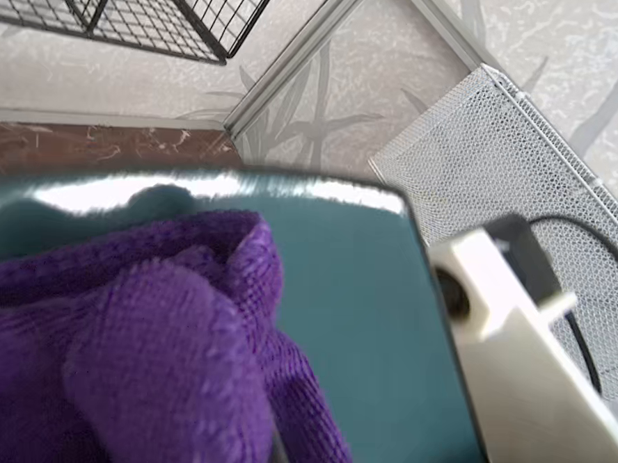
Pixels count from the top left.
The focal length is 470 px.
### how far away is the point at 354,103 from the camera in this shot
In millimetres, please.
Around 779 mm.

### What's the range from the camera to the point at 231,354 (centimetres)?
Around 6.7 cm.

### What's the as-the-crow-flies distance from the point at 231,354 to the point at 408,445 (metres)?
Around 0.092 m.

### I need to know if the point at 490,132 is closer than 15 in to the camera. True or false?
False.

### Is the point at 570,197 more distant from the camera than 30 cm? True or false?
True.

